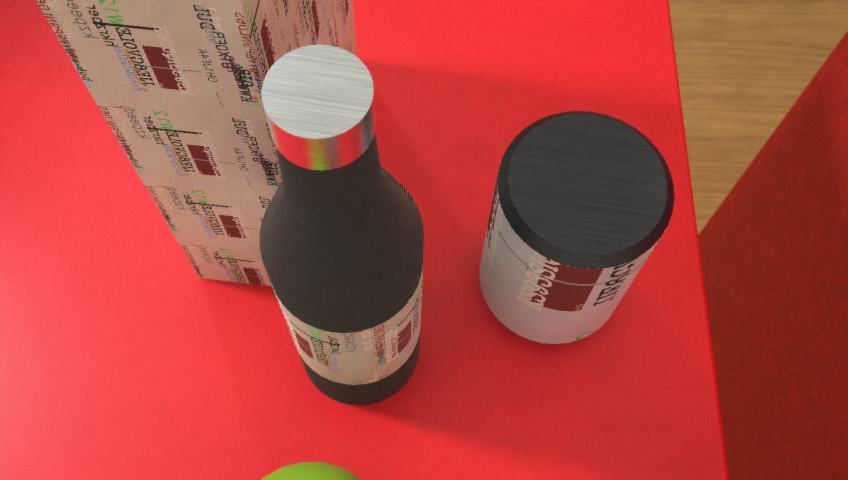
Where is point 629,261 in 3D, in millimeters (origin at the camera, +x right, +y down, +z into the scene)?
(83, 9, 352)

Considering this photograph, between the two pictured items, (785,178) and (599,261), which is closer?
(599,261)

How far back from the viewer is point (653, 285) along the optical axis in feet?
1.51

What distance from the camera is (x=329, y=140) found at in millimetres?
229

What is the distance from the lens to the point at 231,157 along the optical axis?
1.088 ft

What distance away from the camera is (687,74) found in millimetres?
1501

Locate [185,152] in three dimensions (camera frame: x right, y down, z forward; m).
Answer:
(-0.091, -0.033, 0.332)

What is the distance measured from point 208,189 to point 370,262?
10.2 centimetres

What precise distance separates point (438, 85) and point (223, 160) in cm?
20.4

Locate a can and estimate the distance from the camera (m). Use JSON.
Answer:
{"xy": [572, 224], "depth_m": 0.353}

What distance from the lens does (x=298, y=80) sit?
0.23 meters

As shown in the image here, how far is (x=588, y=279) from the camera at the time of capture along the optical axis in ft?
1.18

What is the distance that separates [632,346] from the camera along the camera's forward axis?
44.7cm

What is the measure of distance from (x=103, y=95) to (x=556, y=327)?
0.23 meters

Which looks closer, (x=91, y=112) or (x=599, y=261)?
(x=599, y=261)

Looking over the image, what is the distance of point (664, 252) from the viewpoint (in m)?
0.47

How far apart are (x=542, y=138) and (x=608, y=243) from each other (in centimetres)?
5.4

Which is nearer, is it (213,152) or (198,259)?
(213,152)
